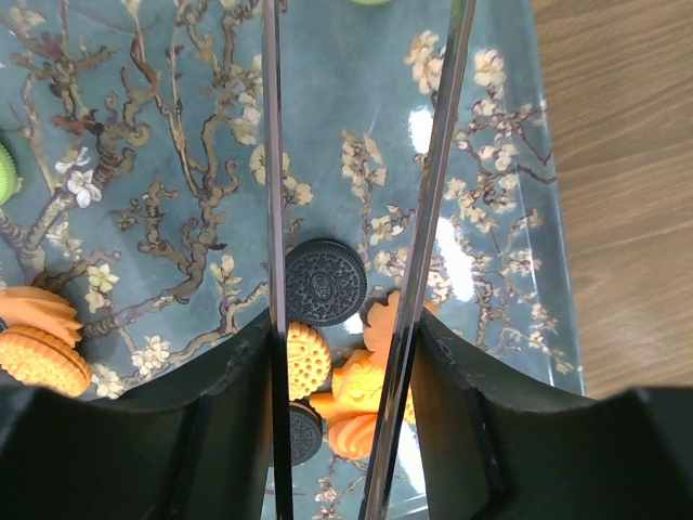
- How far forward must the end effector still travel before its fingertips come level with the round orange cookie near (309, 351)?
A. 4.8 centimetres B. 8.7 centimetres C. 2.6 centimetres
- C
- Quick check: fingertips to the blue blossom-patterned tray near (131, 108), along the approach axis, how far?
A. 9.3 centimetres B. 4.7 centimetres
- A
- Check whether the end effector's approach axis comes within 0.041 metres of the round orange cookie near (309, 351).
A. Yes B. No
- B
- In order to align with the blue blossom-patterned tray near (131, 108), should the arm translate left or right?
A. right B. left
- B
